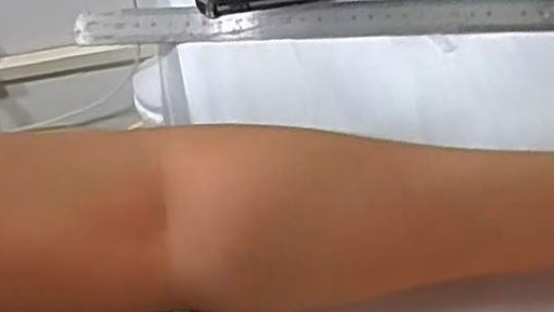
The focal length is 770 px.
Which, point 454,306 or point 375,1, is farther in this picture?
point 375,1

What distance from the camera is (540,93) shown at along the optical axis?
0.421 meters

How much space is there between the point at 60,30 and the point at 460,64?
0.516 meters

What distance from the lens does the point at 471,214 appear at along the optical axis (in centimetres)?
33.1

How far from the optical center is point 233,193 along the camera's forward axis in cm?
33.2

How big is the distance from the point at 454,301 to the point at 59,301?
0.181 metres

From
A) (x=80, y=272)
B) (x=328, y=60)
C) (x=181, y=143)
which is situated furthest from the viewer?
(x=328, y=60)

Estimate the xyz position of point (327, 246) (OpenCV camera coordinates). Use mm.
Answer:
(22, 40, 336)

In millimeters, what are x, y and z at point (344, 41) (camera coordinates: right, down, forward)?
(40, -67, 456)

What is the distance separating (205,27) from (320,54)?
0.236 ft

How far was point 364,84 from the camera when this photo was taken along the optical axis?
0.444 m

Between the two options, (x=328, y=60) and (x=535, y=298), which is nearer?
(x=535, y=298)

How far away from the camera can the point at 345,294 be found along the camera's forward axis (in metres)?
0.349

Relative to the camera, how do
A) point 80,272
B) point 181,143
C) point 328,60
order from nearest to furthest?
point 80,272 → point 181,143 → point 328,60

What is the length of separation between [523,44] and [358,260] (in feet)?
0.608

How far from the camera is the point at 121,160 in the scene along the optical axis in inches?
12.91

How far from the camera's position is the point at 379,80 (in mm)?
443

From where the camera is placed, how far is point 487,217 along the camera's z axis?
33.1 cm

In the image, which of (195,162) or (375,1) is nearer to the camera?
(195,162)

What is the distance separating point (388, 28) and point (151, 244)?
20.9cm

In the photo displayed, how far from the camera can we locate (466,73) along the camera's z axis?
0.436 m

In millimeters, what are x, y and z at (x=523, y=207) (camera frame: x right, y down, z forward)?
(107, 22, 332)

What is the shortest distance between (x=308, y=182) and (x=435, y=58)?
152 millimetres
